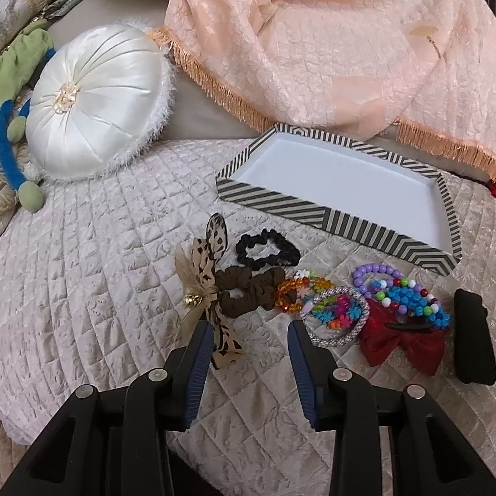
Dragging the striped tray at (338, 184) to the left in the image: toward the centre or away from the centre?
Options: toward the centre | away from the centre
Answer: toward the centre
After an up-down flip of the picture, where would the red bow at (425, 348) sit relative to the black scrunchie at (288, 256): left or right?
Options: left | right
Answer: right
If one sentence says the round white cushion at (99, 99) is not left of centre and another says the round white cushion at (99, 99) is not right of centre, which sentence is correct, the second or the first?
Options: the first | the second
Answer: the second
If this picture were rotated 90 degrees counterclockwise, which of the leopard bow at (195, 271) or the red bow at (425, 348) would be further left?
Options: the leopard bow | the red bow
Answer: the leopard bow
